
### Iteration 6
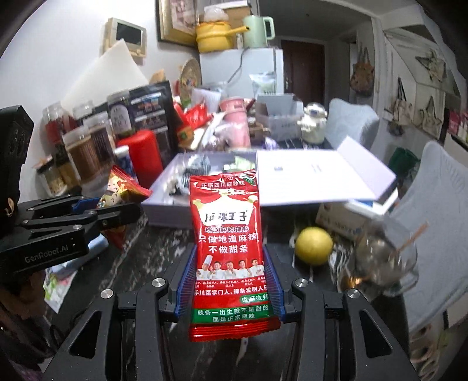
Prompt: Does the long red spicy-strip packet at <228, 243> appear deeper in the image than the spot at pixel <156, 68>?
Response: nope


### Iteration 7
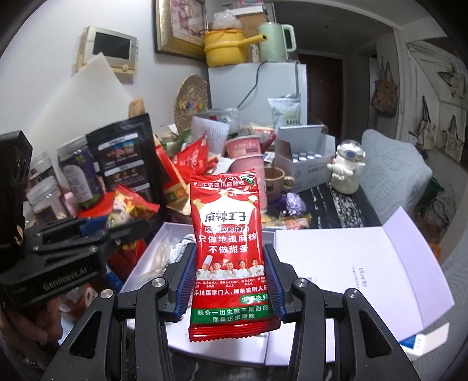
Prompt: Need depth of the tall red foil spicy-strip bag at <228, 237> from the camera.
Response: 12.2 centimetres

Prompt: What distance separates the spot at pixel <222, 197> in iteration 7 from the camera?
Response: 14.3 centimetres

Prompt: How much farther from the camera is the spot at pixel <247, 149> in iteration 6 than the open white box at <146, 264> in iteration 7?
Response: 19.1 centimetres

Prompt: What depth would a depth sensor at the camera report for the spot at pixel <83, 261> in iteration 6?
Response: 25.5 centimetres

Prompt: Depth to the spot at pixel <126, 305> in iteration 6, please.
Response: 6.3 centimetres

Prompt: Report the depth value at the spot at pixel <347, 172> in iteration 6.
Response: 32.3 centimetres

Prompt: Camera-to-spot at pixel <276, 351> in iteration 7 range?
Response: 14.0 centimetres

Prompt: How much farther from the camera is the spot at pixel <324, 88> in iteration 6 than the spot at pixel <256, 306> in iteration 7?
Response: 269.6 centimetres

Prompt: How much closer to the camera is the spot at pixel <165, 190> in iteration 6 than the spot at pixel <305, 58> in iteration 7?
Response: 204.7 centimetres

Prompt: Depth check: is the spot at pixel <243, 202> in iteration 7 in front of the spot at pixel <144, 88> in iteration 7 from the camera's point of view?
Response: yep

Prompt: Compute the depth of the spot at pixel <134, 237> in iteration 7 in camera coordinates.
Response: 14.0 centimetres

